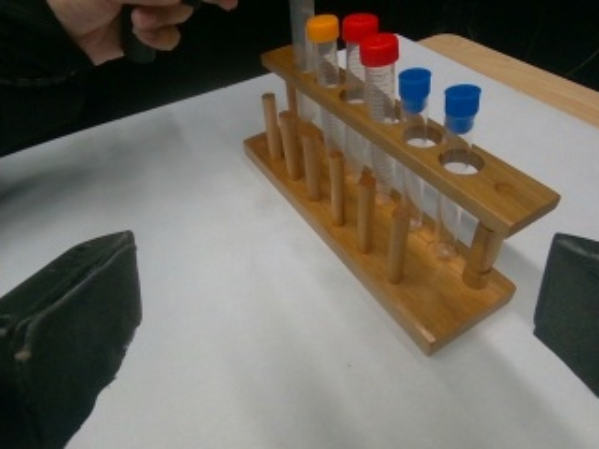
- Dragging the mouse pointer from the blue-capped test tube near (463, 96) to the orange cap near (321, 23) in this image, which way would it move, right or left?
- Left.
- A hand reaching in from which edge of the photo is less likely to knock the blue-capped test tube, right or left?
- Left.
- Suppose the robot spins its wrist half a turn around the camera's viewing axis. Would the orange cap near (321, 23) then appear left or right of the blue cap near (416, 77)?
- Right.
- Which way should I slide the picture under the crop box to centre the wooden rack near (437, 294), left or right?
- Left.
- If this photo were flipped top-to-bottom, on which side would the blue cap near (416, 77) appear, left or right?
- Right.
